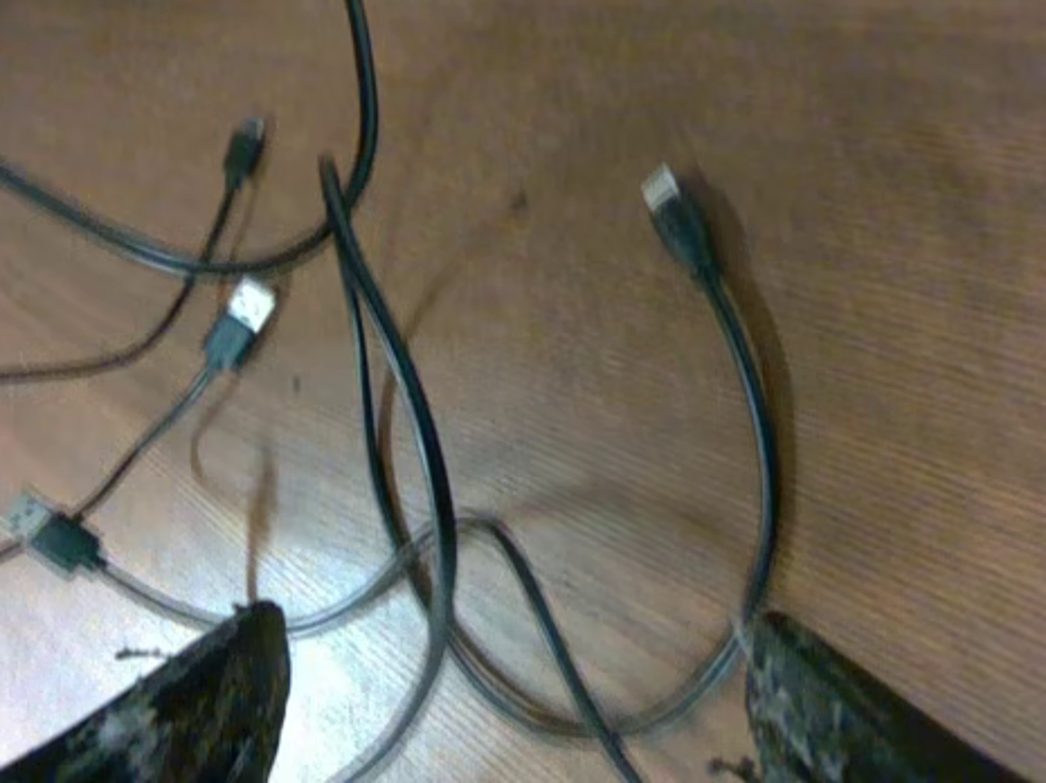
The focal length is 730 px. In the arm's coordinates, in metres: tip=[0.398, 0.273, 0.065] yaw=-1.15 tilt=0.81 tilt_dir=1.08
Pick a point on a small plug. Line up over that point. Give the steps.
Small plug: pixel (678, 219)
Spot straight below the gripper: (709, 593)
Offset right in the image ~ -0.003 m
Offset up in the image ~ 0.084 m
Image right, in the arm's axes = (cos(yaw), sin(yaw)) = (cos(-1.15), sin(-1.15)) = (0.408, -0.913)
Image up, in the arm's axes = (-sin(yaw), cos(yaw)) = (0.913, 0.408)
Move = offset right * image right + offset up * image up = -0.003 * (0.408, -0.913) + 0.084 * (0.913, 0.408) = (0.075, 0.037) m
New position = tip + move = (0.398, 0.273) + (0.075, 0.037) = (0.473, 0.310) m
Distance to move = sqrt(0.075**2 + 0.037**2) = 0.084 m
Lined up before moving (within 0.02 m)? 0.084 >= 0.02, so no
